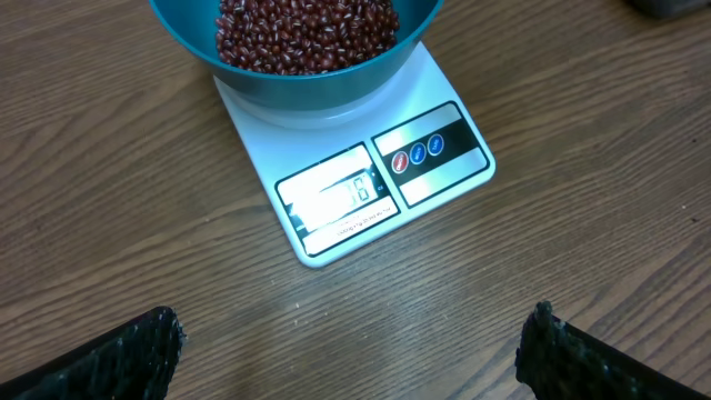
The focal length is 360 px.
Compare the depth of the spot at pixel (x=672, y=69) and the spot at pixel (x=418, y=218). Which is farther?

spot at pixel (x=672, y=69)

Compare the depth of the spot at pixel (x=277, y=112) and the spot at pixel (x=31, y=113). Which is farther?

spot at pixel (x=31, y=113)

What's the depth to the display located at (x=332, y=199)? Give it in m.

0.240

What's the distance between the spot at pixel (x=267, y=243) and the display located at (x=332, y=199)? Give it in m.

0.056

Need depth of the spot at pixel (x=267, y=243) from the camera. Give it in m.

0.250

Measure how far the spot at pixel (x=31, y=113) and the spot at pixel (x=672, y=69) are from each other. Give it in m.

0.517

